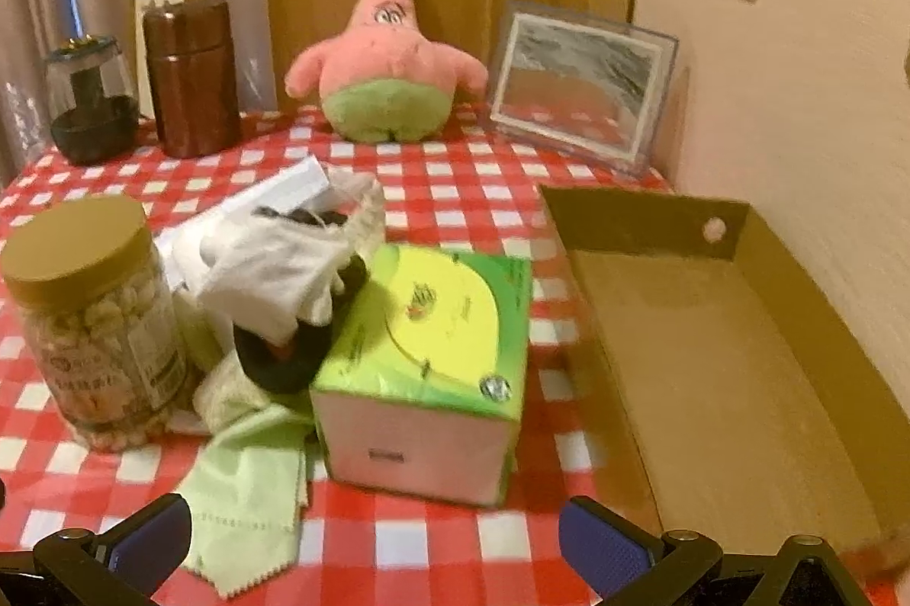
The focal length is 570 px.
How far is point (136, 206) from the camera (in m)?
0.306
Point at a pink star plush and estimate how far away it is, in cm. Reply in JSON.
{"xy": [388, 64], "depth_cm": 58.1}
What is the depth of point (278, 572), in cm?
27.8
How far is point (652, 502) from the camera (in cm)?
22.6
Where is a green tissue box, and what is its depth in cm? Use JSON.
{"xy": [429, 362], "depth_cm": 26.8}
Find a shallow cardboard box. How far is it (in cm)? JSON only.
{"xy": [750, 370], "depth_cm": 36.6}
